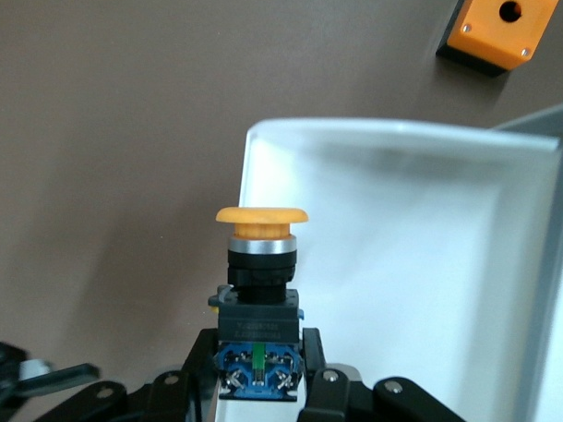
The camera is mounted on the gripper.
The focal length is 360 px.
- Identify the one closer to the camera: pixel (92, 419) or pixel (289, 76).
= pixel (92, 419)
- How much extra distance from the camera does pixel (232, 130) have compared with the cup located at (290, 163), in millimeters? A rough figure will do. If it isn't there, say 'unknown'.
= unknown
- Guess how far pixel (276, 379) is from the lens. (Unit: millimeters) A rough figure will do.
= 144
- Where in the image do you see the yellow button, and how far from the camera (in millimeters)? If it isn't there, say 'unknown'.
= (259, 242), 144 millimetres
